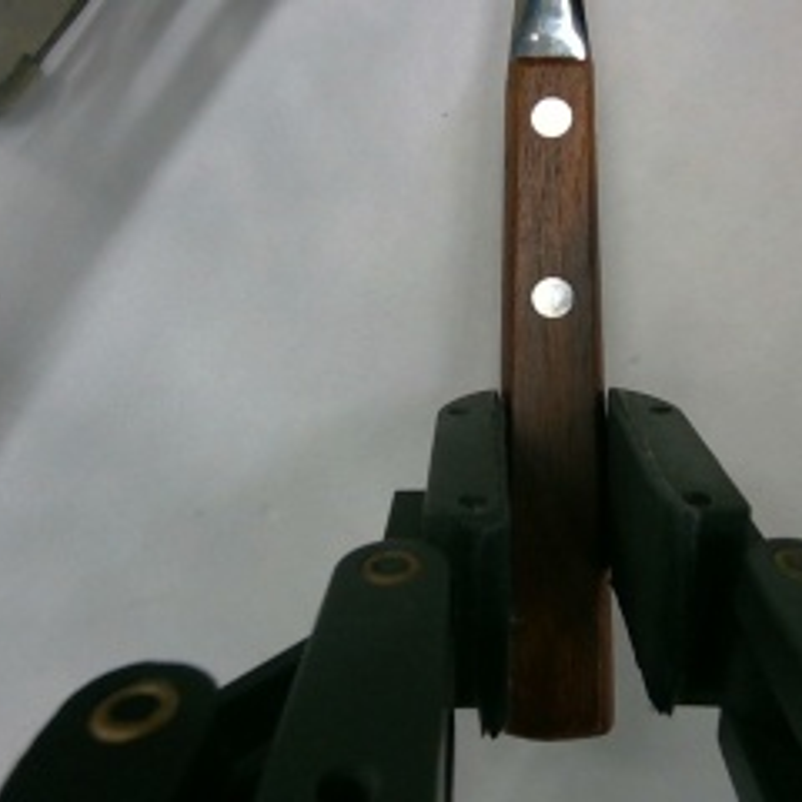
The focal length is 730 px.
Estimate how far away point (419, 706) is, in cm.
5.2
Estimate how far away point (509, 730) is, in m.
0.086
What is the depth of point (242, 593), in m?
0.116
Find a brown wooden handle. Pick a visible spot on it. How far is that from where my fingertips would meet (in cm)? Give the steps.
Where the fingertips would meet: at (555, 449), depth: about 11.4 cm
Brown wooden handle: at (559, 643), depth: about 8.6 cm
Forward = object depth - fingertip depth = 8.6 - 11.4 = -2.8 cm
Right of the fingertips: about -0.2 cm
Down from the fingertips: about 2.1 cm
Straight-line distance = sqrt(forward^2 + right^2 + down^2) = sqrt((-2.8)^2 + (-0.2)^2 + 2.1^2) = 3.5 cm
